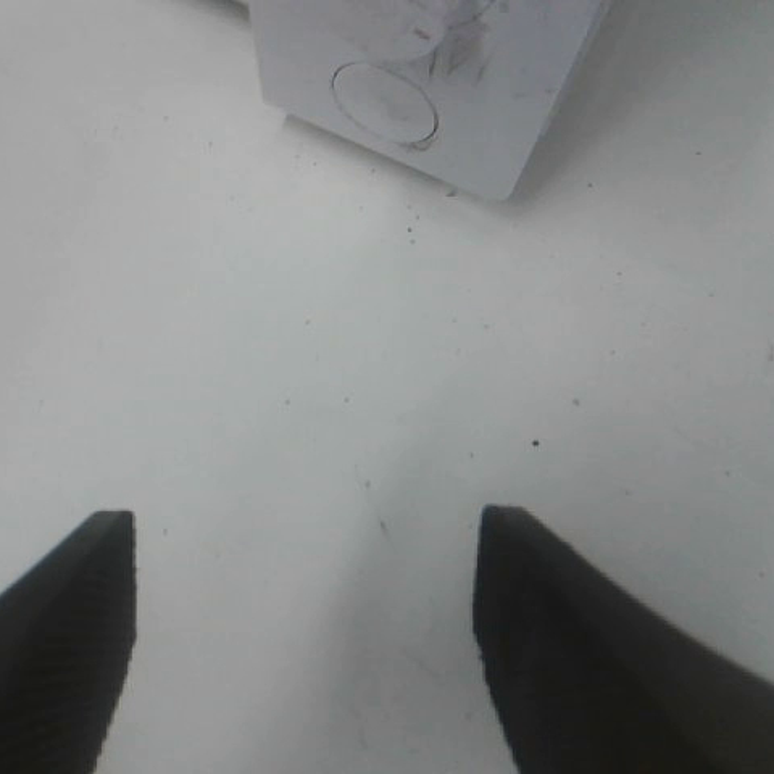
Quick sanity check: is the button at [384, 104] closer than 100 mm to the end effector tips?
Nope
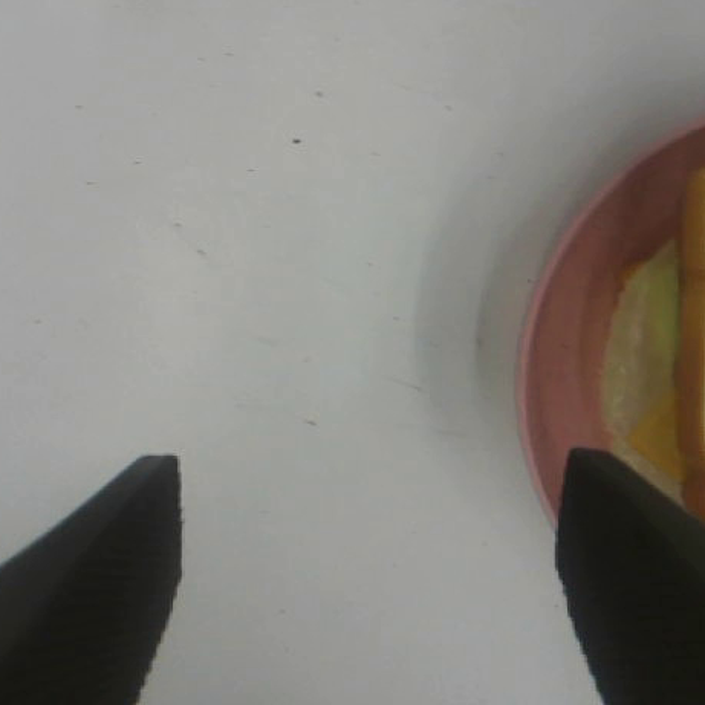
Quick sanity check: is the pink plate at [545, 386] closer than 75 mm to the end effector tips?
Nope
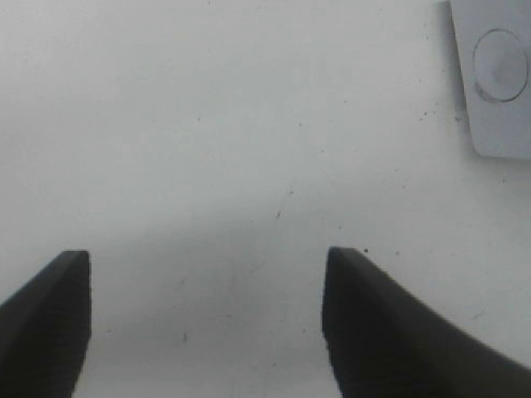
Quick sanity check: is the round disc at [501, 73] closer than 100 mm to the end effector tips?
Nope
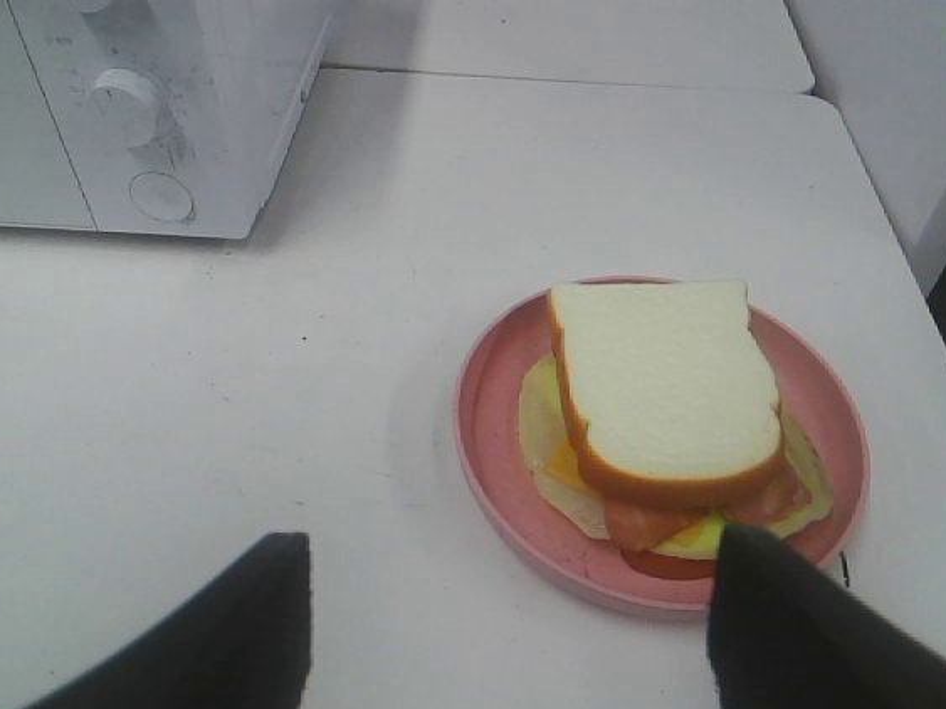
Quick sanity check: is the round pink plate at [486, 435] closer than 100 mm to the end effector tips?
Nope
